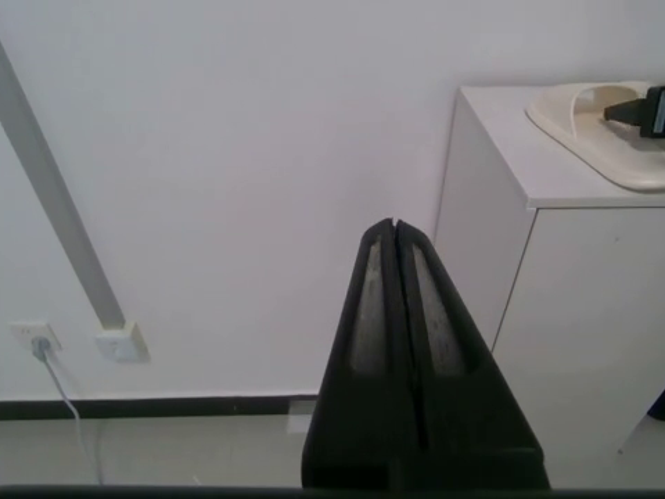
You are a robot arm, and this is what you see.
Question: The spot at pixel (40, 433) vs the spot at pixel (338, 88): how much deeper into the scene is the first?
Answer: 36.1 cm

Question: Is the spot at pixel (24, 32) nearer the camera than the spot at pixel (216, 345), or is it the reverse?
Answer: the spot at pixel (24, 32)

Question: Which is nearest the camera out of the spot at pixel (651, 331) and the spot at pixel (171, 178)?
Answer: the spot at pixel (651, 331)

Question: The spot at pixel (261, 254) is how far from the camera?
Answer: 71.6 cm

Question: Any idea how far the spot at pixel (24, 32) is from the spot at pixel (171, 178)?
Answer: 22.3 cm

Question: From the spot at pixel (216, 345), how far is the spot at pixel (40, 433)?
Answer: 43.7 cm

